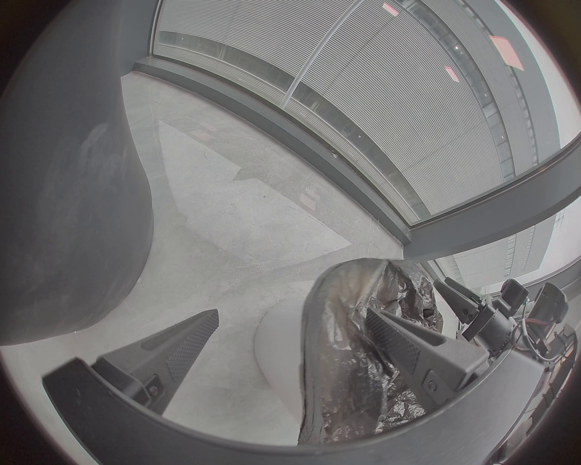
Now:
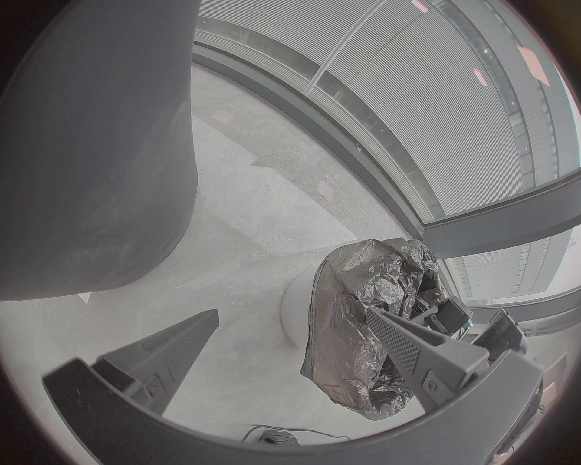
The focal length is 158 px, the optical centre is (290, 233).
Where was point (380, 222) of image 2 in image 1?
[364, 229]
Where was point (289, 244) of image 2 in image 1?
[263, 268]
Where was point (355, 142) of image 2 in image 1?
[330, 148]
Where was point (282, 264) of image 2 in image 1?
[257, 291]
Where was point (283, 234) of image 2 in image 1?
[255, 257]
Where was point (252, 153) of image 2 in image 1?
[217, 170]
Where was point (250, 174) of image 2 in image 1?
[214, 193]
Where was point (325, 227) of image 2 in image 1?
[303, 244]
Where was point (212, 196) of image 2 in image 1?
[173, 221]
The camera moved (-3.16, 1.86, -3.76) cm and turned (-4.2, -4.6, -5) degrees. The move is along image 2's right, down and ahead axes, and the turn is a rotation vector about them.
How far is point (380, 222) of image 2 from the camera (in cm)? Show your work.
Match in image 1: (364, 229)
Lens distortion: too large to triangulate
Estimated depth ≈ 53.8 cm
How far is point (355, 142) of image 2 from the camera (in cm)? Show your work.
Match in image 1: (330, 148)
Lens distortion: too large to triangulate
Estimated depth ≈ 49.5 cm
